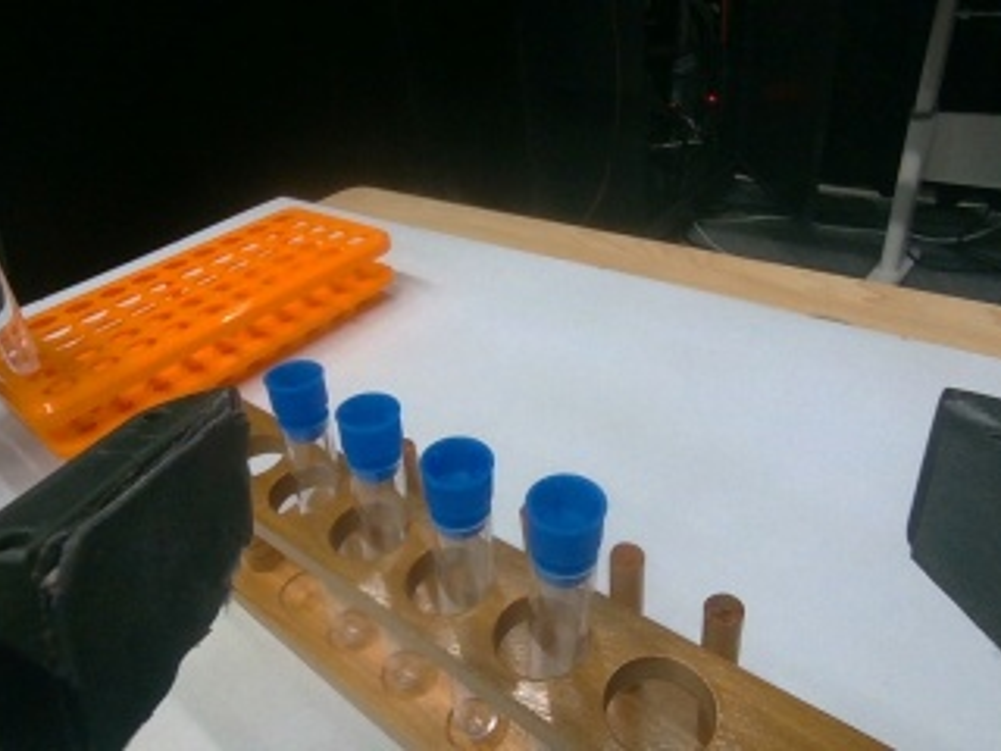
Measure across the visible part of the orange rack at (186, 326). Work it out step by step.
Real size ~ 23.7 cm
Edges: (8, 404), (386, 239)
Size in pixels = sqrt((386 - 8)**2 + (404 - 239)**2) = 412 px
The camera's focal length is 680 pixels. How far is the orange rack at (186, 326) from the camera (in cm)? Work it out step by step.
Distance = focal length * real size / size in pixels = 680 * 23.7 / 412 = 39.1 cm
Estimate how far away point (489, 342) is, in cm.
43.0
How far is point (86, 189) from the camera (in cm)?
104.6
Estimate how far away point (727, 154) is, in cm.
212.3
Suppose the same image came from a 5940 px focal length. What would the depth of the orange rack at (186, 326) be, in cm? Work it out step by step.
Distance = focal length * real size / size in pixels = 5940 * 23.7 / 412 = 341.7 cm
